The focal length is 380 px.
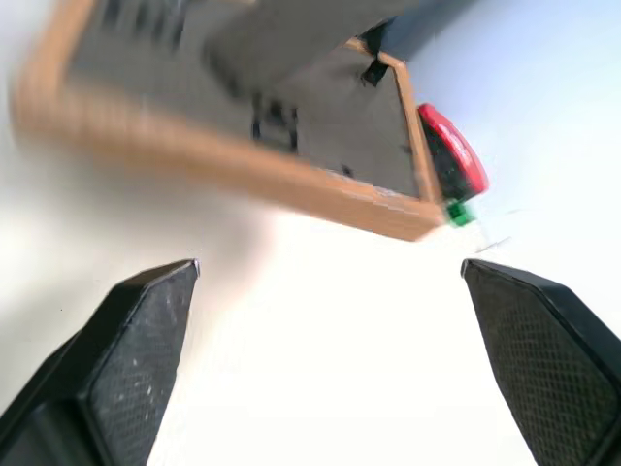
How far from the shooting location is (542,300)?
70mm

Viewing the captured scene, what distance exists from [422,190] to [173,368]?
0.432 feet

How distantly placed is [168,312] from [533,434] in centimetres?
7.6

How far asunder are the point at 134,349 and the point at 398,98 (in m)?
0.19

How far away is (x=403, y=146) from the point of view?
7.39 inches

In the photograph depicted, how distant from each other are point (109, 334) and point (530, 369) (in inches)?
3.00

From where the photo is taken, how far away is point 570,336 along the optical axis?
0.06m

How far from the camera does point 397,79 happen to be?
221mm

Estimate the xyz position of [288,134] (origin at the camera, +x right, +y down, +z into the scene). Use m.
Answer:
(-0.006, -0.038, 0.147)

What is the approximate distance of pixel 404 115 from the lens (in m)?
0.20

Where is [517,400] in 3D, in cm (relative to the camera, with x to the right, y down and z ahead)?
(4.3, 3.4, 7.6)

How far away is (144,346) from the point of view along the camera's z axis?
0.226 feet

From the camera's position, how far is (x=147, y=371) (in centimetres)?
6.9

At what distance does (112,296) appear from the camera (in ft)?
0.23

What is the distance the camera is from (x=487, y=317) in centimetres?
9.0

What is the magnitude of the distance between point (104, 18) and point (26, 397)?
0.12 metres

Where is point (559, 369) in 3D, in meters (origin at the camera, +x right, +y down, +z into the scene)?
(0.043, 0.023, 0.065)
